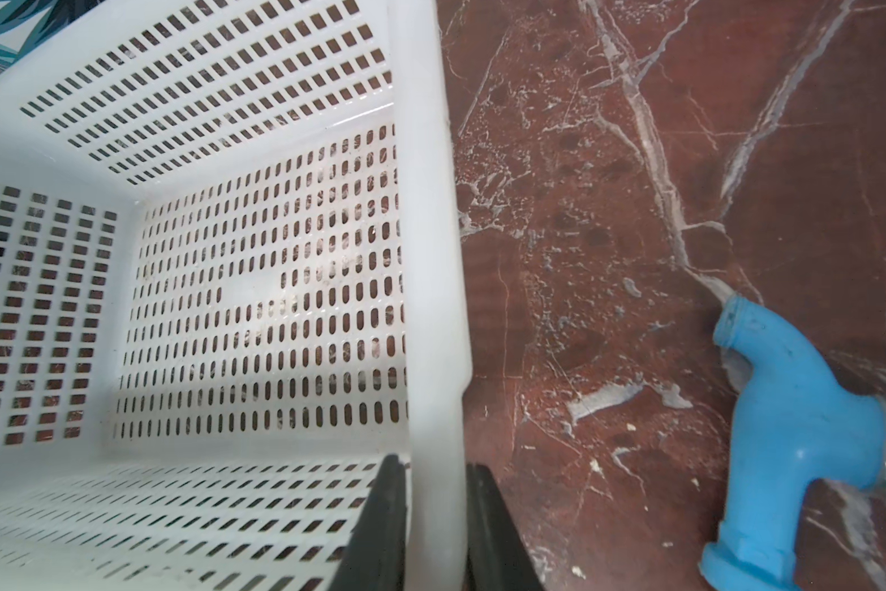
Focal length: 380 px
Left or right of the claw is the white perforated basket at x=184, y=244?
left

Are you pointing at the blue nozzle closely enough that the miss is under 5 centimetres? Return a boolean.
false

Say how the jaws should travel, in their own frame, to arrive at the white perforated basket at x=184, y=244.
left 19.7 centimetres; down 2.8 centimetres; forward 20.1 centimetres

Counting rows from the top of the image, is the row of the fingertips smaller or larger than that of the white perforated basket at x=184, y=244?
larger

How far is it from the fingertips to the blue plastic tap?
13.4 centimetres

